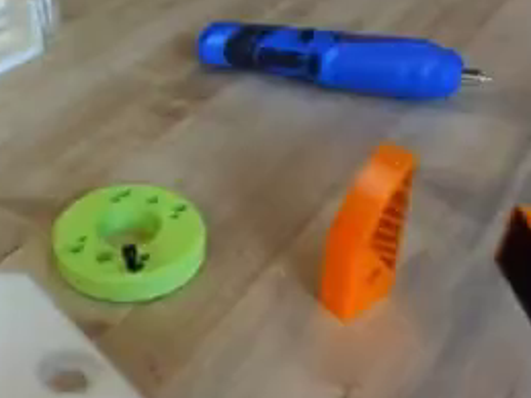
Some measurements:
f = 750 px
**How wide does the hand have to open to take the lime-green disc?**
about 8.6 centimeters

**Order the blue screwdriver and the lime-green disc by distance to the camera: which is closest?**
the lime-green disc

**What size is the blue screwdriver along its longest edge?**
about 23.2 centimeters

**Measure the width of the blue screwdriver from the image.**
about 4.1 centimeters

